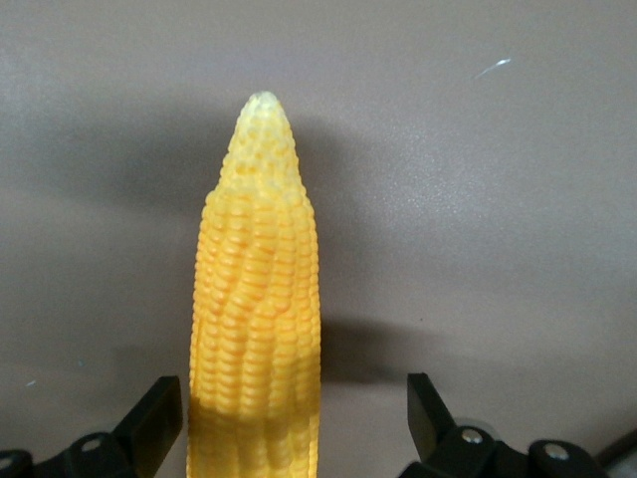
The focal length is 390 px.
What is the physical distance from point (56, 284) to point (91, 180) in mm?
46

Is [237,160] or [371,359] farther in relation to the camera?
[371,359]

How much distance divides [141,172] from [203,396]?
88 mm

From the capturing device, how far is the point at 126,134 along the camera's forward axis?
0.489 feet

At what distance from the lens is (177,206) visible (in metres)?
0.154

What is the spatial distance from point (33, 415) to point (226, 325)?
11.8cm

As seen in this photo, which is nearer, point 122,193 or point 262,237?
point 262,237

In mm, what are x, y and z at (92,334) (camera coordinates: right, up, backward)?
(-97, -40, -163)

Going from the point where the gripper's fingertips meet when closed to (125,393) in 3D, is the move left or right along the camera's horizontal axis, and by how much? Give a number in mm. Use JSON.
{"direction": "left", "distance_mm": 75}

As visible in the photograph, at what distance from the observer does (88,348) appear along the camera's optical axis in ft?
0.537

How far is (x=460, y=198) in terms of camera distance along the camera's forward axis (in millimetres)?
156

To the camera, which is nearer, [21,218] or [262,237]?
[262,237]

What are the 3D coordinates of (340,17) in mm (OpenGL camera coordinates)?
(7, 84, -143)

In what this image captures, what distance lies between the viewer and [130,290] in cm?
16.0

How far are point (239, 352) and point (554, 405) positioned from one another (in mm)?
146

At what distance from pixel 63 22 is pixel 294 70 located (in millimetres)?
87

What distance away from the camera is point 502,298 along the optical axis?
163mm

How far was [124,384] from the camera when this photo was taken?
0.547 ft

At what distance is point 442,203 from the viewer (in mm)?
156

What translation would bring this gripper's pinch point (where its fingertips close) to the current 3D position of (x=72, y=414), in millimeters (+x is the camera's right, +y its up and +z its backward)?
(-99, -17, -5)

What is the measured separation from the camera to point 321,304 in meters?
0.162

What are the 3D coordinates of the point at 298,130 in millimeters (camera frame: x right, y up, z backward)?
(-9, 43, -150)

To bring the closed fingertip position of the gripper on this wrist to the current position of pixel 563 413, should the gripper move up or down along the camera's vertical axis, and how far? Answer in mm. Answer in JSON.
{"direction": "down", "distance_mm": 19}

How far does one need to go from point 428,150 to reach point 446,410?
0.310 feet

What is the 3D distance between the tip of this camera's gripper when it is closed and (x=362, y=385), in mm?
30
